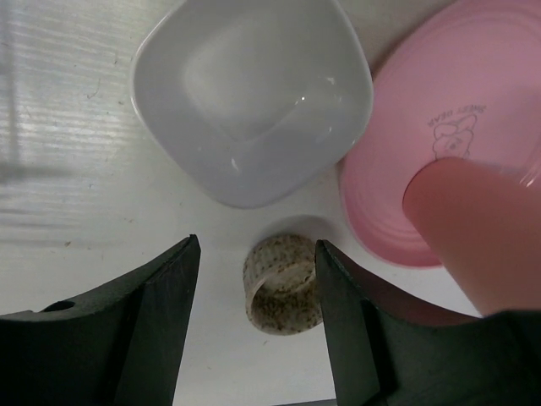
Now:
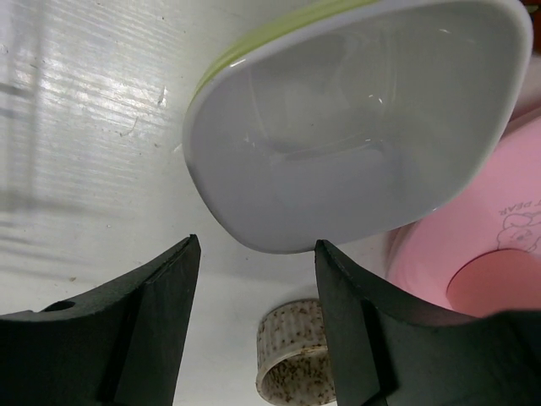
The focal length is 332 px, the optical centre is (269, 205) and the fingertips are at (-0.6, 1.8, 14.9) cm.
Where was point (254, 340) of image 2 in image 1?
[240, 279]
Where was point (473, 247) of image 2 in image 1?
[414, 161]
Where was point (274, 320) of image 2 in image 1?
[254, 256]
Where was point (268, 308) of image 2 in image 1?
[248, 249]
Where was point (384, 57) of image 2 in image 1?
out of view
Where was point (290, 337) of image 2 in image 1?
[268, 264]
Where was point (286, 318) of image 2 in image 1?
[263, 251]
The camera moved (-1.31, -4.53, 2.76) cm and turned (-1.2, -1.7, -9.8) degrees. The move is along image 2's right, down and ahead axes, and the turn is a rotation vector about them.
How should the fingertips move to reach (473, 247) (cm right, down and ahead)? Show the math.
Same point in image 1: (414, 161)
Lens distortion: small
With the camera's turn undone = (414, 161) rotated by (1.2, 1.7, 9.8) degrees = (432, 180)
Parallax in y = 180 - 247 = -67 px
Pixels from centre = 180 - 205 = -25 px
Depth = (focal length * move down - pixels from centre * move ahead) / parallax = (332 * (-4.53) - (-25) * 2.76) / (-67) = (-1503.96 - (-69)) / (-67) = -1434.96 / (-67) = 21.4 cm
Right of the camera: about 13.4 cm
Down from the camera: about 2.7 cm
From the fingertips = (right, down, depth) - fingertips = (13.4, 2.7, 21.4) - (-0.6, 1.8, 14.9) = (14.0, 0.9, 6.5) cm
Between the fingers? no
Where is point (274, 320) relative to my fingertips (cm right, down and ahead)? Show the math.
Same point in image 1: (254, 256)
Lens distortion: small
With the camera's turn undone = (254, 256) rotated by (1.2, 1.7, 9.8) degrees = (256, 246)
Parallax in y = 246 - 320 = -74 px
Pixels from centre = 246 - 205 = 41 px
Depth = (focal length * move down - pixels from centre * move ahead) / parallax = (332 * (-4.53) - 41 * 2.76) / (-74) = (-1503.96 - 113.16) / (-74) = -1617.12 / (-74) = 21.9 cm
Right of the camera = (x - centre x) * depth / focal length = (274 - 269) * 21.9 / 332 = 0.3 cm
Down from the camera = (y - centre y) * depth / focal length = (320 - 205) * 21.9 / 332 = 7.6 cm
From the fingertips = (right, down, depth) - fingertips = (0.3, 7.6, 21.9) - (-0.6, 1.8, 14.9) = (0.9, 5.8, 7.0) cm
Between the fingers? no
